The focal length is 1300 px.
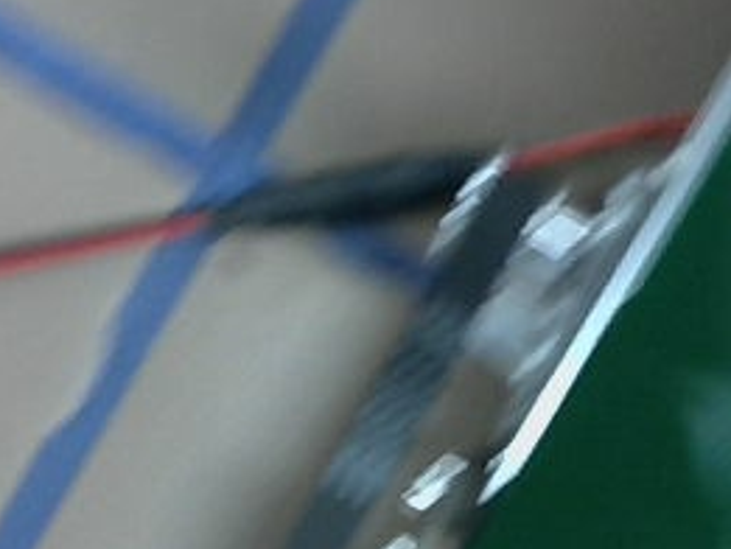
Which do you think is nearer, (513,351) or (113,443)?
(513,351)

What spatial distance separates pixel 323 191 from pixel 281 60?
0.087 ft

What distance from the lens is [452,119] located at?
0.828ft

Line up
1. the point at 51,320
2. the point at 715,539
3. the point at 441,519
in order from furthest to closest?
the point at 51,320, the point at 441,519, the point at 715,539

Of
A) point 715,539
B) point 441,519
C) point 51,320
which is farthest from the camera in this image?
point 51,320

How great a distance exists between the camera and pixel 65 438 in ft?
0.889

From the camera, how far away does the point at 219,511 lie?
0.882 feet

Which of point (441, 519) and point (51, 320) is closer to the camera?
point (441, 519)

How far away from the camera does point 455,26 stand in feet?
0.821

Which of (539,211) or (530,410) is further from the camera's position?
(539,211)

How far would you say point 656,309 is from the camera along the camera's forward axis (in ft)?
0.606

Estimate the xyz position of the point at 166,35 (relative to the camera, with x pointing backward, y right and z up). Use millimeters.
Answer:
(-257, -38, 46)

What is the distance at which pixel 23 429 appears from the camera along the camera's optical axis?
0.892ft

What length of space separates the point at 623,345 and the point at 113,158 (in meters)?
0.119

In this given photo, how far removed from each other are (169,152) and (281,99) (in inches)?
0.96

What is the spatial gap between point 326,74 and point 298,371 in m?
0.059

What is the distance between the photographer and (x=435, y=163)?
0.253 m

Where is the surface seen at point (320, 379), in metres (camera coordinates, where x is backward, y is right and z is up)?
(-0.262, -0.009, -0.021)

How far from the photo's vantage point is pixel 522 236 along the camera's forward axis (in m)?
0.217

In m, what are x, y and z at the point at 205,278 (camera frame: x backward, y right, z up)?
(-0.263, -0.031, -0.001)

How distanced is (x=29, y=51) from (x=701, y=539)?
0.521 feet

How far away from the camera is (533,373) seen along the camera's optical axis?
0.200 m

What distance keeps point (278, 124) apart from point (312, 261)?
0.090 feet
